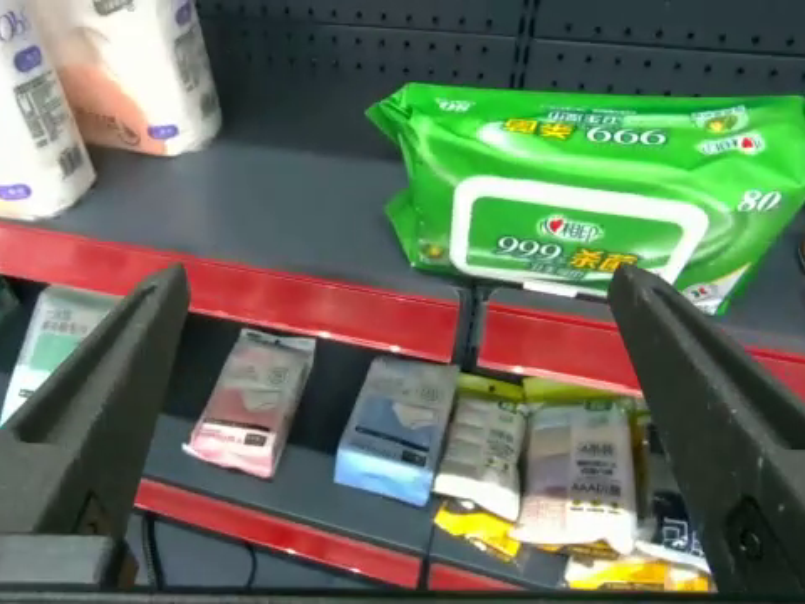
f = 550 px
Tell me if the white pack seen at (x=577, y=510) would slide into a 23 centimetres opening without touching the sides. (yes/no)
Yes
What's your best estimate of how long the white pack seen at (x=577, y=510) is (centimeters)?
That's around 16.5 centimetres.
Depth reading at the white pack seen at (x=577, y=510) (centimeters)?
57.5 centimetres, roughly.
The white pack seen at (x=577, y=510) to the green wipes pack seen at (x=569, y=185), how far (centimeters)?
About 43.8 centimetres, straight-line.
